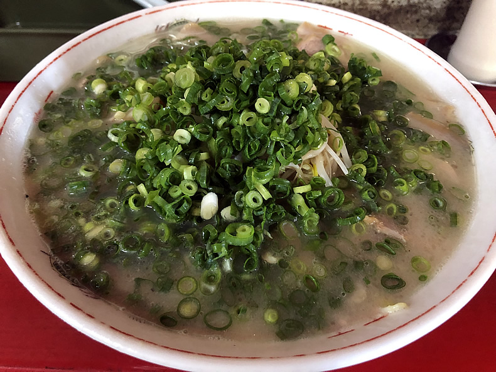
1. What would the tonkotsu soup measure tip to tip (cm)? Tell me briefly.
It's about 18.5 cm long.
